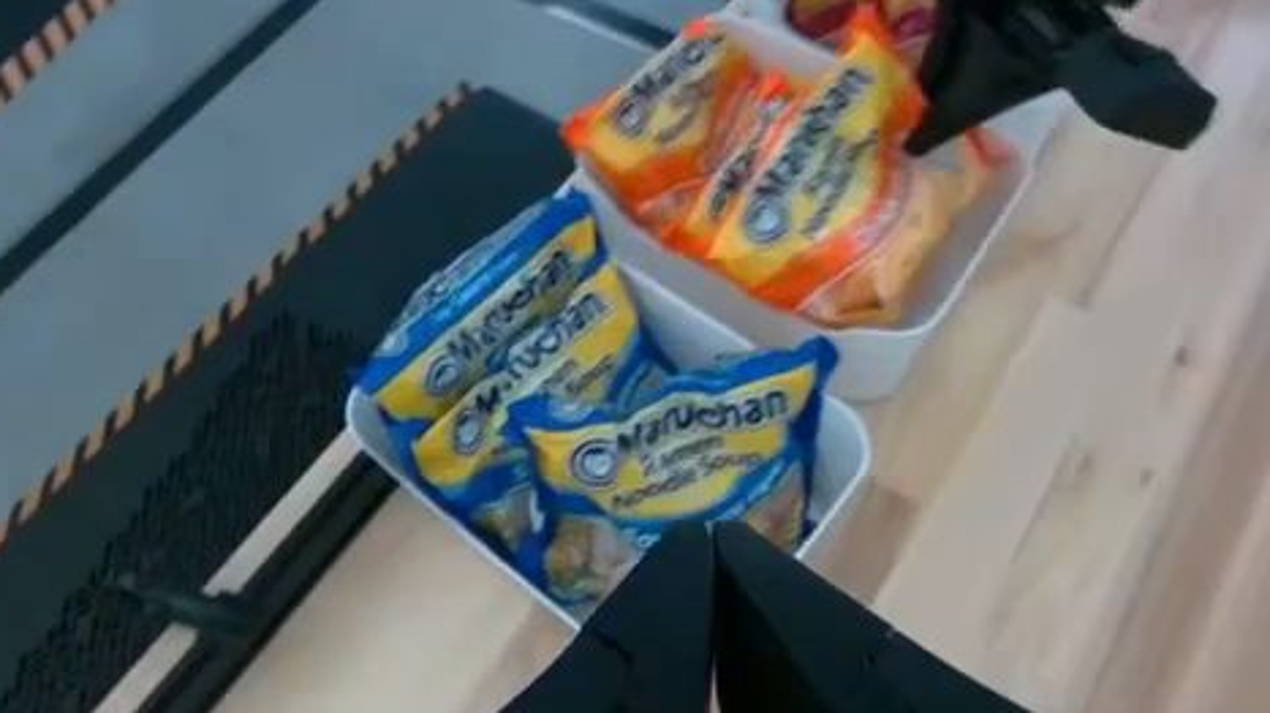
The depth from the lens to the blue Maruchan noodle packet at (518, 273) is 39.3 cm.
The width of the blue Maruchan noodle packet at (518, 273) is 4.0 cm.
